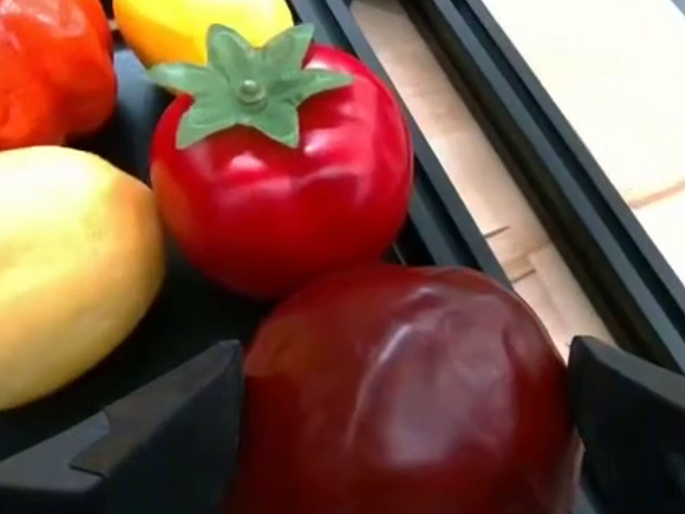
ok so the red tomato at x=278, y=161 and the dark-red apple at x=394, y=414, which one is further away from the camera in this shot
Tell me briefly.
I'd go with the red tomato.

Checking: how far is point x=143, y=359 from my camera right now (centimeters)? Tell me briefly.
Maybe 16.3 centimetres.

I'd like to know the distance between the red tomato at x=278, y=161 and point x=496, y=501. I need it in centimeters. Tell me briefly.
8.2 centimetres

